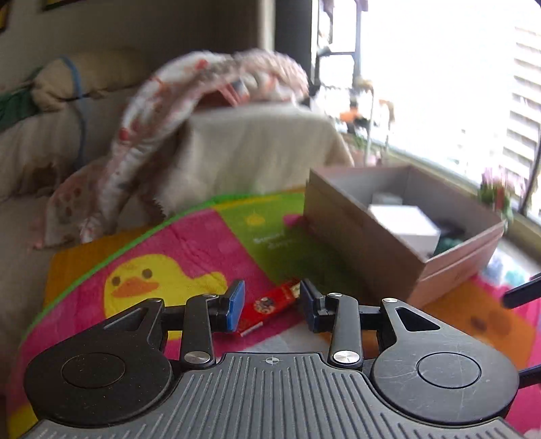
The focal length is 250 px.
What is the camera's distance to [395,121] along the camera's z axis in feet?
6.42

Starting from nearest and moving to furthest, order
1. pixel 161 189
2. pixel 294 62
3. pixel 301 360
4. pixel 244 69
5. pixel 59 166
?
1. pixel 301 360
2. pixel 161 189
3. pixel 244 69
4. pixel 294 62
5. pixel 59 166

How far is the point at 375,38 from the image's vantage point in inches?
75.39

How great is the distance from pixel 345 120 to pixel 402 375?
7.894 ft

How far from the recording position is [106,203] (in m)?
0.33

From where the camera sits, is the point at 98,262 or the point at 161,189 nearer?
the point at 98,262

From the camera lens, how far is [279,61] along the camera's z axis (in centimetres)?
39.3

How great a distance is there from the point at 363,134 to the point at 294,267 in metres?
2.29

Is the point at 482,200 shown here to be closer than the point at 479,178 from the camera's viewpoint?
Yes

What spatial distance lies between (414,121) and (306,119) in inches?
86.48

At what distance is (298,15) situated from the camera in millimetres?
760

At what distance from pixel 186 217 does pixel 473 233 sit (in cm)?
39.6

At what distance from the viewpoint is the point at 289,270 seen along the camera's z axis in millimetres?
250

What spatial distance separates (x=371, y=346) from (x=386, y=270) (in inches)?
2.61

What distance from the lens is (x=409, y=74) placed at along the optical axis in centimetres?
182.2

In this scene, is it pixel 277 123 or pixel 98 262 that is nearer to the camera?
pixel 98 262

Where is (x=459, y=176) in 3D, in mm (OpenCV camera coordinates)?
(1495, -372, 1596)

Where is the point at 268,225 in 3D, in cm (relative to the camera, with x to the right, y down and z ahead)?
(-0.4, 0.3, 31.8)

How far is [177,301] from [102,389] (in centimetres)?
17.4

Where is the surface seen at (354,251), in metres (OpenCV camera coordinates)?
(0.082, 0.027, 0.240)

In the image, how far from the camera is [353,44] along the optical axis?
2087mm

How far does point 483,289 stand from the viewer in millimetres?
213

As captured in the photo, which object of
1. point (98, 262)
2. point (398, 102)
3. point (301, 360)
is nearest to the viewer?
point (301, 360)
